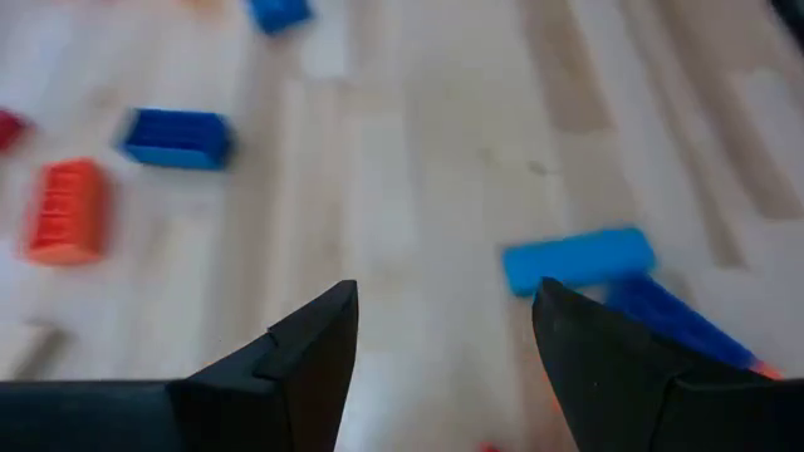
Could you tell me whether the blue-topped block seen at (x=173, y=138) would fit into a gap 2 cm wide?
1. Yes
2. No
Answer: 2.
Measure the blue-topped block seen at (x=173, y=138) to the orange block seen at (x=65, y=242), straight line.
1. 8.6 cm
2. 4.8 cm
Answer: 1.
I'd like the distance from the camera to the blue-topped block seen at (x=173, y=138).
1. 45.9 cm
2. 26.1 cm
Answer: 2.
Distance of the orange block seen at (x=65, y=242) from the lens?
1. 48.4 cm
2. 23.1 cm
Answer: 2.
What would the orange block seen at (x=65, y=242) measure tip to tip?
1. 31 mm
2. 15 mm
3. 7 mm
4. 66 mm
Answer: 4.
